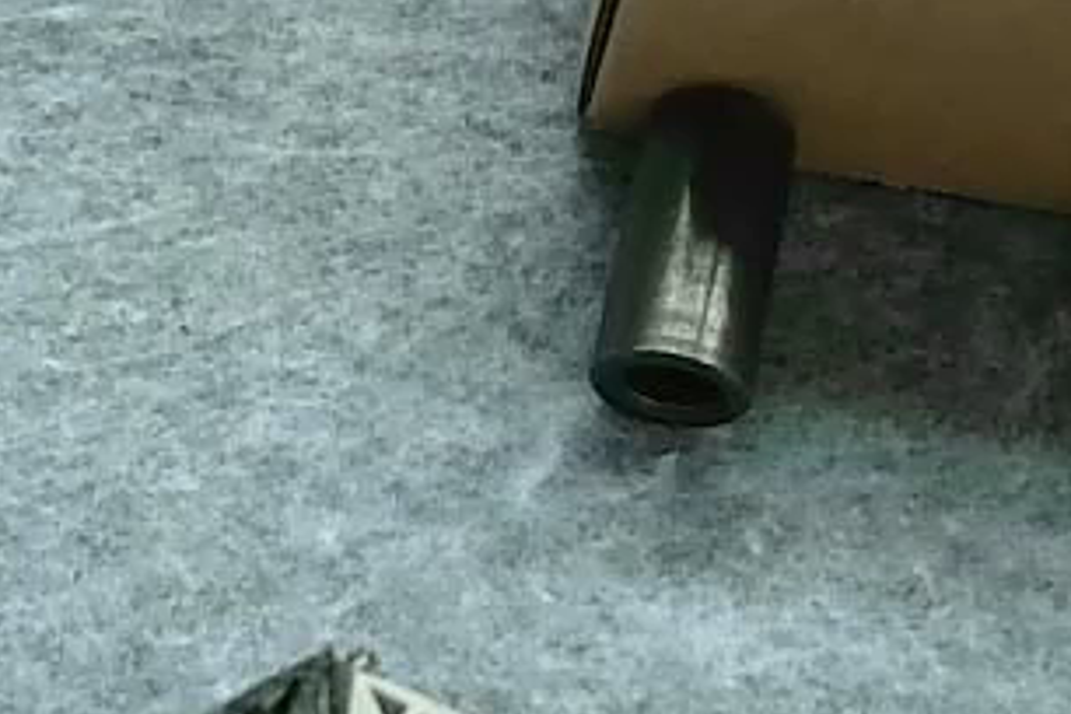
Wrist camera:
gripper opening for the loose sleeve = 1.7 cm
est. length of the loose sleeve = 3.9 cm
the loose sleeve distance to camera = 16.9 cm
